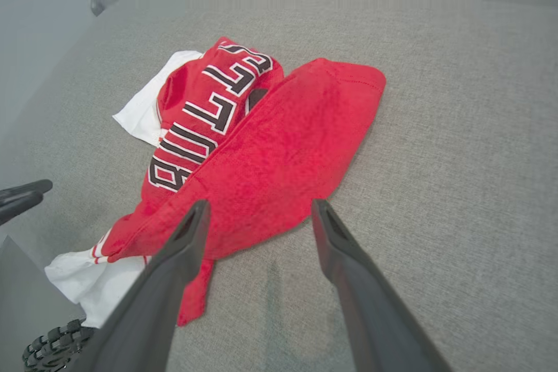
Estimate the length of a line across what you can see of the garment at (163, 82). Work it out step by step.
True size ≈ 12.7 cm
Endpoints: (132, 135), (184, 50)
Size in pixels = √((184 − 132)² + (135 − 50)²) = 100 px
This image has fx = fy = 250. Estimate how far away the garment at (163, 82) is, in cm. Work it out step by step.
Depth = focal length × true size / size in pixels = 250 × 12.7 / 100 = 31.8 cm
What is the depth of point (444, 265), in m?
0.169
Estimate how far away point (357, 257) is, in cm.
7.3
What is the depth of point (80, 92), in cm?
39.6
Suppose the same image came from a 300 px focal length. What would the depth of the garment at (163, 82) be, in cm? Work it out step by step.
Depth = focal length × true size / size in pixels = 300 × 12.7 / 100 = 38.1 cm
